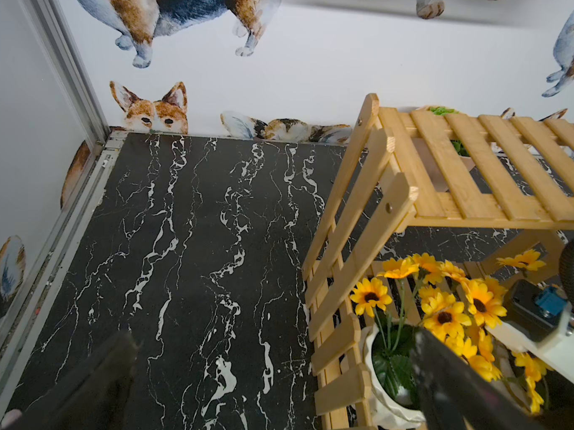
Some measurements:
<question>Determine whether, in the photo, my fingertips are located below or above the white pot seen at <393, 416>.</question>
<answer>Above</answer>
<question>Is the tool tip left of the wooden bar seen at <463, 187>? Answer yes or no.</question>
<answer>Yes</answer>
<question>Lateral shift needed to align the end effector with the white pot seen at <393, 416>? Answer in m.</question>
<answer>Right 0.108 metres</answer>
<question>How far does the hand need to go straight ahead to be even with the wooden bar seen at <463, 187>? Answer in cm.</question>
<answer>About 9.6 centimetres</answer>
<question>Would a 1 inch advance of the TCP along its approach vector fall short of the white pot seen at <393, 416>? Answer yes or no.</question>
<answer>Yes</answer>
